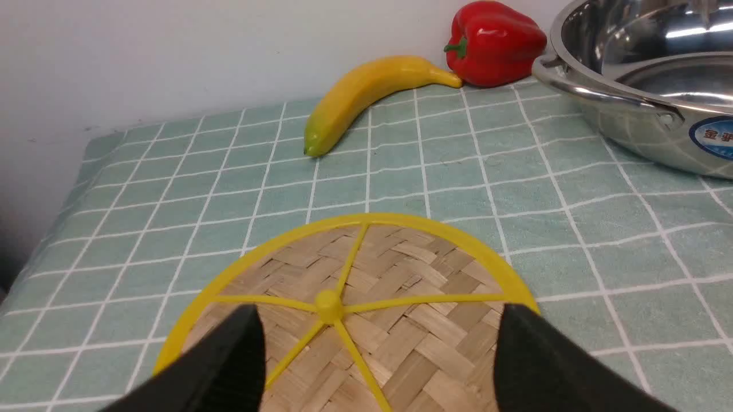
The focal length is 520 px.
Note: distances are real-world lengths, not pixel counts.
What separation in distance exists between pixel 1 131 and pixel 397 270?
487mm

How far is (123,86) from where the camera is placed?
516 millimetres

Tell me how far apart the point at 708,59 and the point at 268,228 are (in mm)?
372

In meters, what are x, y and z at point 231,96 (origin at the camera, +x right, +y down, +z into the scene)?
(-0.139, -0.118, 0.525)

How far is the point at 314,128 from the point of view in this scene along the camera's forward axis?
423 millimetres

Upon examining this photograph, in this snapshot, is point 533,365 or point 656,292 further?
point 656,292

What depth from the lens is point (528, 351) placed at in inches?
3.80

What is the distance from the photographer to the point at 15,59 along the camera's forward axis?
494mm

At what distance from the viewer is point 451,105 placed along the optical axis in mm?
454

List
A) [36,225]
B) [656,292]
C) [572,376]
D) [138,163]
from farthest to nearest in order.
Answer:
[36,225]
[138,163]
[656,292]
[572,376]

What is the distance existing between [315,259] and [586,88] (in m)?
0.202

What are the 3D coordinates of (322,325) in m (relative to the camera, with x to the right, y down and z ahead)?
(-0.025, 0.061, 0.277)

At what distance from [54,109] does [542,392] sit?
578 mm

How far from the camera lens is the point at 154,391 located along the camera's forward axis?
0.263ft

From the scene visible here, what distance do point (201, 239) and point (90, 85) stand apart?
25.8 cm

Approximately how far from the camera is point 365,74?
0.471 meters

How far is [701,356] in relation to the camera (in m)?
0.233

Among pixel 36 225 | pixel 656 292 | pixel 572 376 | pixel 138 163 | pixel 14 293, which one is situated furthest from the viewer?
pixel 36 225

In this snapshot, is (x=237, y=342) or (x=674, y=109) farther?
(x=674, y=109)

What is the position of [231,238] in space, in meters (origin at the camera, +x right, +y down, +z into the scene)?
(-0.096, 0.019, 0.362)

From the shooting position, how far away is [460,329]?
0.855ft

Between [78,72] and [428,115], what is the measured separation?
0.343 metres
